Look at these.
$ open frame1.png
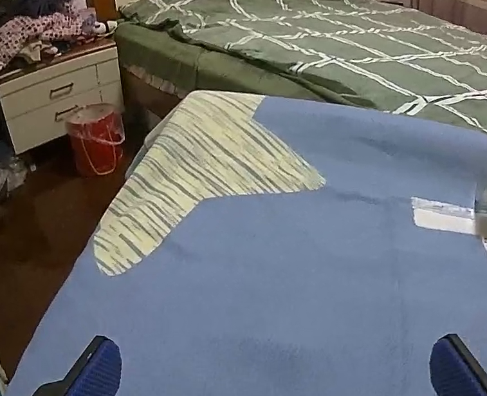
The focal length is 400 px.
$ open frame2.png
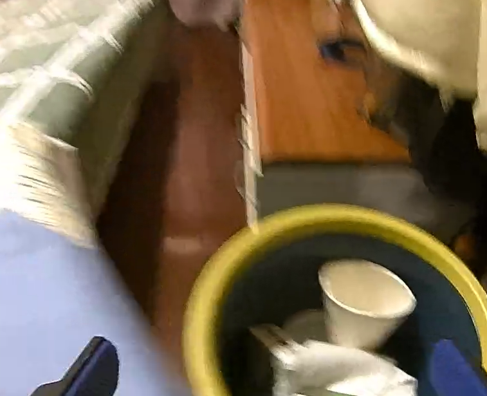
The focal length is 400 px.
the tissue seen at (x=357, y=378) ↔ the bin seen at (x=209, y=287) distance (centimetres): 15
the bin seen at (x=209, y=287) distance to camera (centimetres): 27
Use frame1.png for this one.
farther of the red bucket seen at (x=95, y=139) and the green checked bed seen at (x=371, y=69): red bucket
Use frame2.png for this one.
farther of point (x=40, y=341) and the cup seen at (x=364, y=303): cup seen at (x=364, y=303)
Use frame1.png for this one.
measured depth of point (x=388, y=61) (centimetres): 113
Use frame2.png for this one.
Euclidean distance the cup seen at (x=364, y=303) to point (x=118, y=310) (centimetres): 21
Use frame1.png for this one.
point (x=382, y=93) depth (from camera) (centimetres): 86
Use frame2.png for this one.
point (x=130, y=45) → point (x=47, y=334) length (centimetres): 127
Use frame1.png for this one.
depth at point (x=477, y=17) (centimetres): 244
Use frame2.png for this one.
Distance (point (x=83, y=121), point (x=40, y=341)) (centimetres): 82
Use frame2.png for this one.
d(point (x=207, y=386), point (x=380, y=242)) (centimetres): 20
